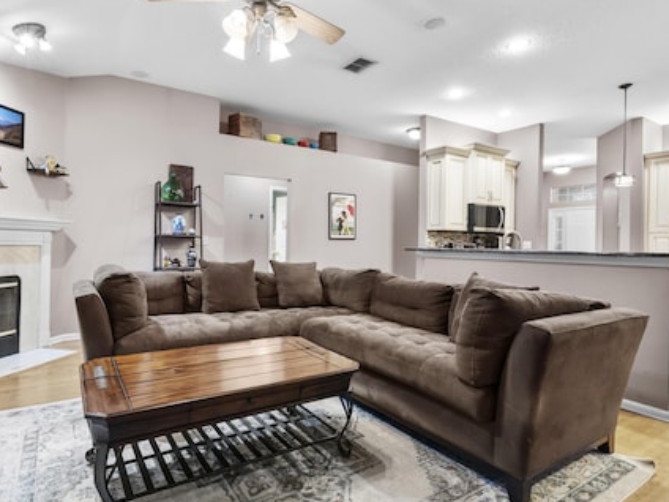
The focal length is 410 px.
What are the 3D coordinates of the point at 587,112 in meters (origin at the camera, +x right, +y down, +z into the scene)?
(3.32, -1.84, 5.75)

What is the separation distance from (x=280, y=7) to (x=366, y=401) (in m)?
2.41

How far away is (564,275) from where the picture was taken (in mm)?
3474

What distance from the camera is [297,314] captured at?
3623mm

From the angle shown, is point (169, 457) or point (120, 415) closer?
point (120, 415)

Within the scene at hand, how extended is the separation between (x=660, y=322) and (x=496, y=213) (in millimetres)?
3407

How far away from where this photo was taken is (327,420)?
2.57m

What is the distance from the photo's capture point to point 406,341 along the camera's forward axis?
2.59m

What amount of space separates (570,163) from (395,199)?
4.64 m

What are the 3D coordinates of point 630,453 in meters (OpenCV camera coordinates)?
(1.58, 1.09, 2.39)

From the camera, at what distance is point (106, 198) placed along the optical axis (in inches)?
166

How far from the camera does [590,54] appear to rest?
156 inches

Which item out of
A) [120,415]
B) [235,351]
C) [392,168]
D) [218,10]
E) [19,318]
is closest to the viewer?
[120,415]

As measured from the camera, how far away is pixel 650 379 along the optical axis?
9.75ft

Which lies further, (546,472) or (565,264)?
(565,264)

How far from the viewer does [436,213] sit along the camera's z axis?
5.77 meters

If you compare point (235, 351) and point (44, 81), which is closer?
point (235, 351)

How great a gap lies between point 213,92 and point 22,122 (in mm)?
1977

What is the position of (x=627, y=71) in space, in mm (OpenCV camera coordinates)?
(2899, -1799, 4368)

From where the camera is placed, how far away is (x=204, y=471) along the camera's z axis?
5.90 ft

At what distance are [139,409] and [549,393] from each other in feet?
5.43

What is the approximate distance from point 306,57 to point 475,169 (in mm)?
3079

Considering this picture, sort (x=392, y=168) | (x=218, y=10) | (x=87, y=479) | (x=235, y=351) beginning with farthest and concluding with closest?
(x=392, y=168) > (x=218, y=10) > (x=235, y=351) > (x=87, y=479)
